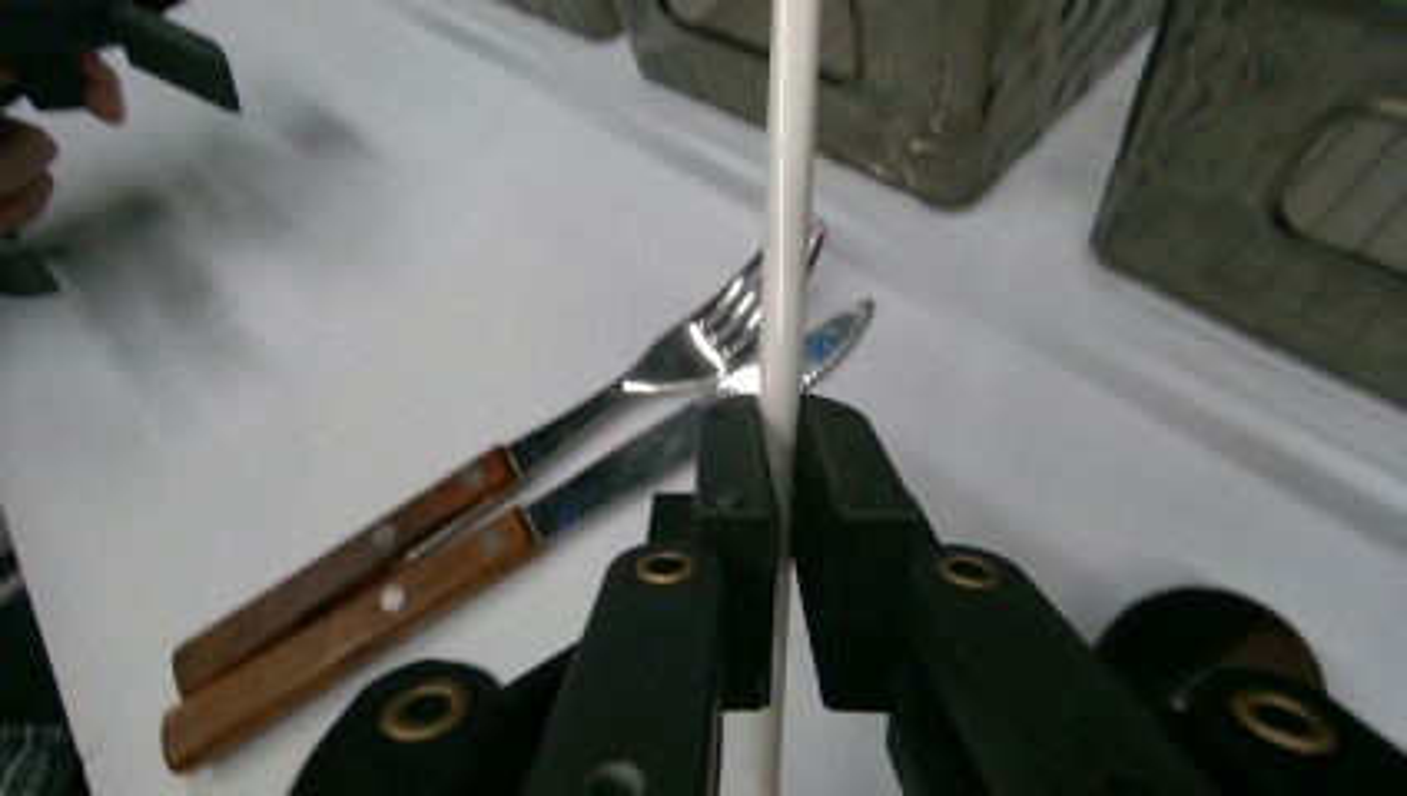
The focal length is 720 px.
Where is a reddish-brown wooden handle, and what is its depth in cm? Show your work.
Pixel: (360, 562)
Edge pixels: (178, 676), (511, 464)
Size in pixels = √((511 - 178)² + (676 - 464)²) = 395 px
Real size ≈ 9.4 cm
Depth = focal length × real size / size in pixels = 720 × 9.4 / 395 = 17.1 cm
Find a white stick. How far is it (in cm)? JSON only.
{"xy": [784, 97], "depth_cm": 8.5}
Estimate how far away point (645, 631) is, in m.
0.059
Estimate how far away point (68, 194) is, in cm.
34.7
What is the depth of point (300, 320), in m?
0.255
